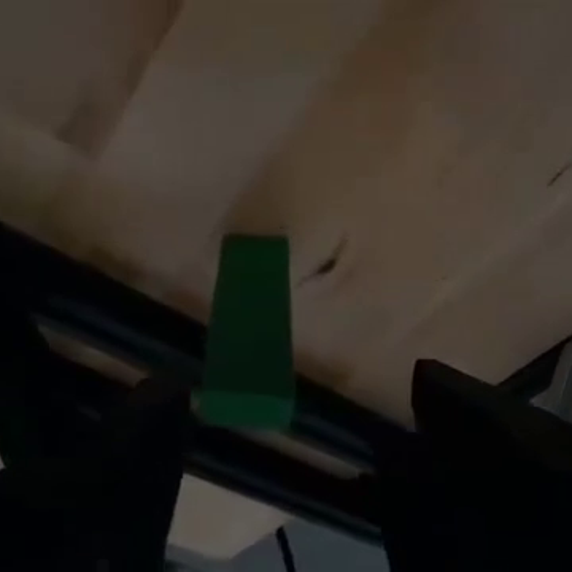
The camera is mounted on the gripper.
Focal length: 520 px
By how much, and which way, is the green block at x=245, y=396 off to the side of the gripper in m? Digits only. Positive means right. -0.013
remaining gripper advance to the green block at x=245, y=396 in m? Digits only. 0.017
